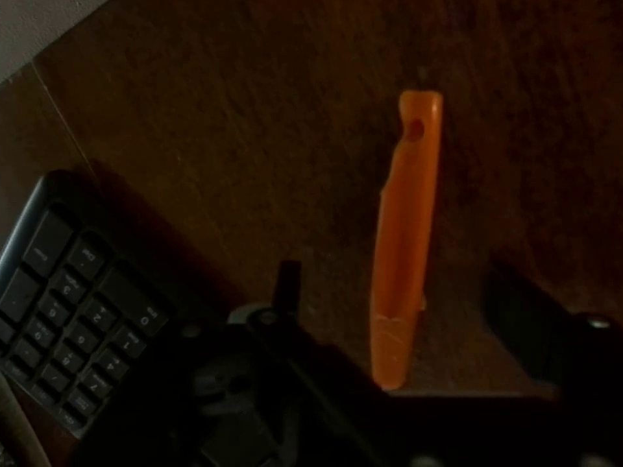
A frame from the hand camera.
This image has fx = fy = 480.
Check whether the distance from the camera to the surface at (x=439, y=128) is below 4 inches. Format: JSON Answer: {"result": false}
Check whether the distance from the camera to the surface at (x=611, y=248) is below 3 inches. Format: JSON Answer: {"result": false}
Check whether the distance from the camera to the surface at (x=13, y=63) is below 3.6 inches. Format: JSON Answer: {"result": false}
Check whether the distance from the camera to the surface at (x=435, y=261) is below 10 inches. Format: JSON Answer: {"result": true}
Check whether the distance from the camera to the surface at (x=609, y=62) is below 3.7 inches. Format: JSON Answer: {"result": false}
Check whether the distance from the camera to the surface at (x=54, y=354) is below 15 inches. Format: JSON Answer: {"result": true}
